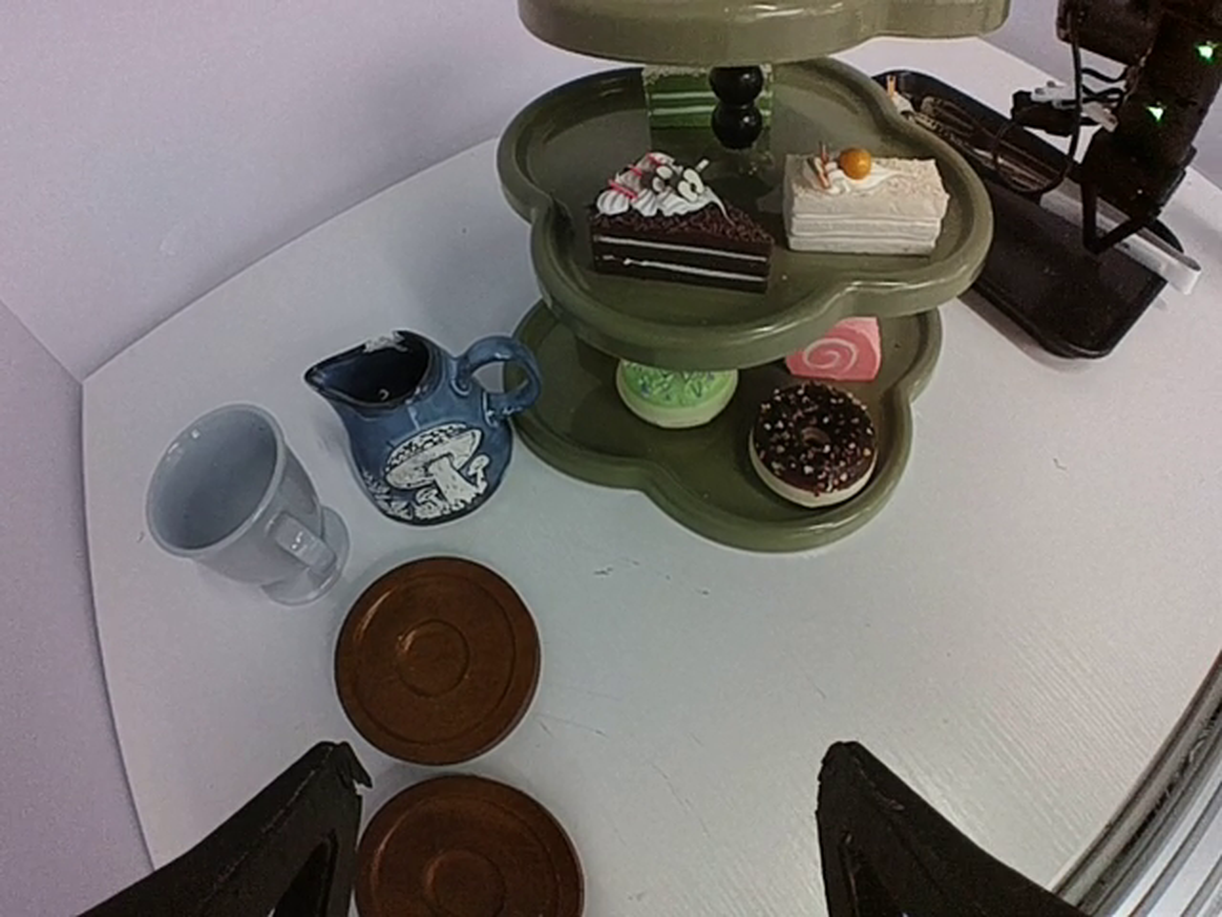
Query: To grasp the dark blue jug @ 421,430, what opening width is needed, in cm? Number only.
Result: 11.2
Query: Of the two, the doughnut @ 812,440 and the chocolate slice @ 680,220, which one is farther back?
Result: doughnut
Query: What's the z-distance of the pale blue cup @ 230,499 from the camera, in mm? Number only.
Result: 316
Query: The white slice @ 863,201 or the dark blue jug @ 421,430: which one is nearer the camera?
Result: white slice
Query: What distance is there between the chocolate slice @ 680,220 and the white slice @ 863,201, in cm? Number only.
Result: 7.3
